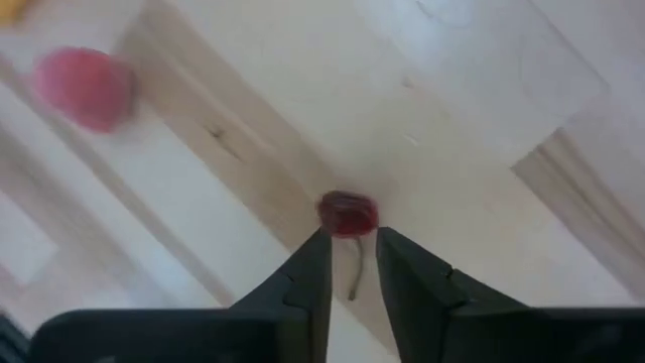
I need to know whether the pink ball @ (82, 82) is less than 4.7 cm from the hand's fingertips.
no

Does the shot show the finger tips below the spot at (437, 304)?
no

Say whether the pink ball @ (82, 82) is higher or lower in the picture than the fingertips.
higher

